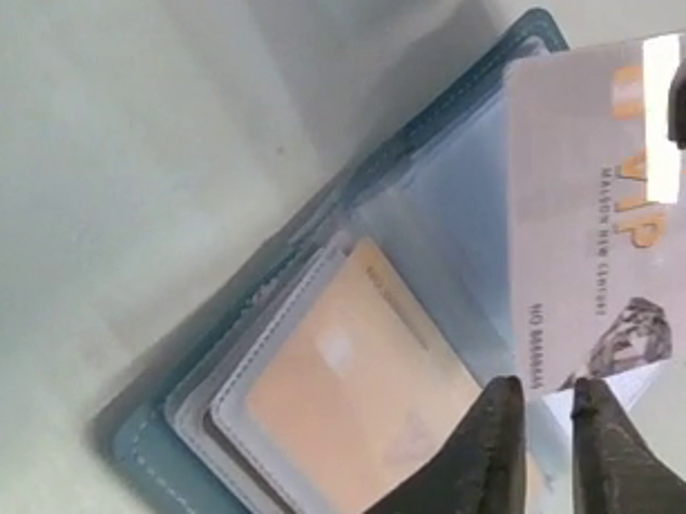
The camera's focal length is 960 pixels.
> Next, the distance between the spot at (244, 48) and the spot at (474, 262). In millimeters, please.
71 millimeters
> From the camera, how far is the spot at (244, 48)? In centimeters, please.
22 centimeters
